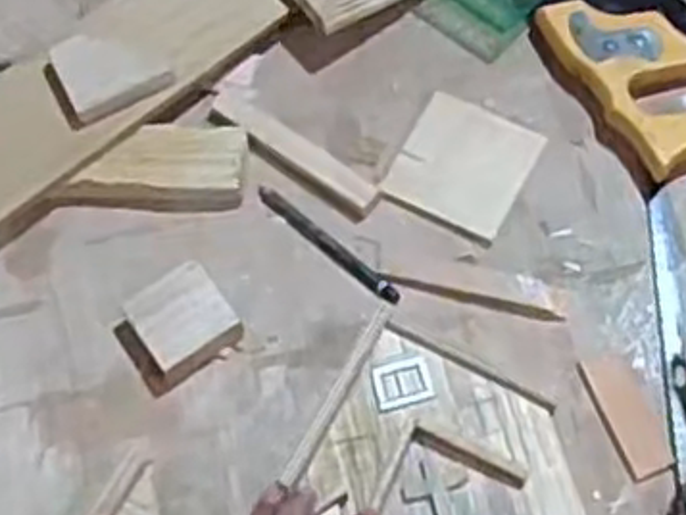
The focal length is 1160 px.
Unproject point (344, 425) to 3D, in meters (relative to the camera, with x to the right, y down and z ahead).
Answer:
(0.002, 0.090, 0.642)

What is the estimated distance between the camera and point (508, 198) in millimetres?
705

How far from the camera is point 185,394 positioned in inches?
26.64

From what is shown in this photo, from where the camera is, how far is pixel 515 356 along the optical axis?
0.672 metres

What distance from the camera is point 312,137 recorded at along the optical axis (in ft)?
2.388

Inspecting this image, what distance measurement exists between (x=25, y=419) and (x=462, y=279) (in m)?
0.258

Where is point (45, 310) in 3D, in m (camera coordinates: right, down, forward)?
(-0.172, 0.029, 0.703)

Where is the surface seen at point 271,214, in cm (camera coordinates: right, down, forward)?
(-4.2, -2.7, 71.4)

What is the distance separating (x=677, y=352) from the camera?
66.0 cm

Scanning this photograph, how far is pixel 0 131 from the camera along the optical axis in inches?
28.53

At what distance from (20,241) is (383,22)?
265 millimetres

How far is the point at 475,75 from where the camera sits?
743 millimetres

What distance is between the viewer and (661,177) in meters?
0.690

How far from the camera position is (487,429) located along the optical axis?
0.636m
